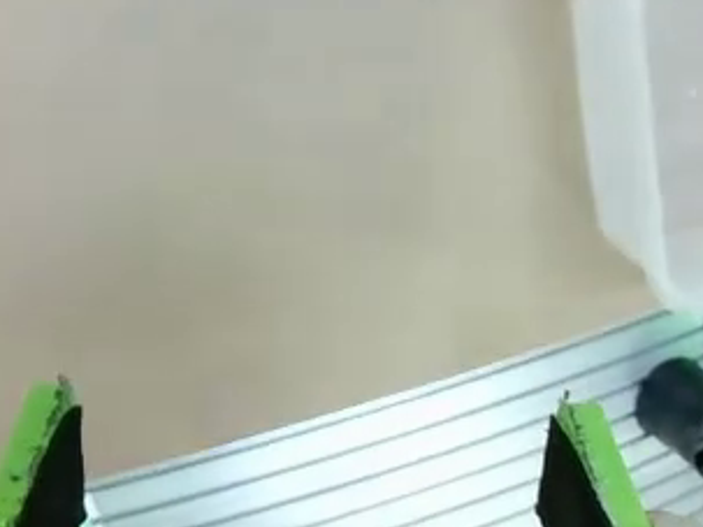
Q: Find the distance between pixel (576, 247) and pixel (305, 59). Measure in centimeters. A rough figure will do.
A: Roughly 21 cm.
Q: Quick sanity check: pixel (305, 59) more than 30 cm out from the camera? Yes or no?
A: Yes.
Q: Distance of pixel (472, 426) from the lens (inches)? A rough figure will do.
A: Roughly 28 in.
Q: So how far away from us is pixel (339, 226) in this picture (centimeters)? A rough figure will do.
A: Roughly 49 cm.
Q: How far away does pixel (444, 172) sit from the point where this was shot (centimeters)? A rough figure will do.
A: Roughly 50 cm.
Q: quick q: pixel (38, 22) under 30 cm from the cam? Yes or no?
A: No.
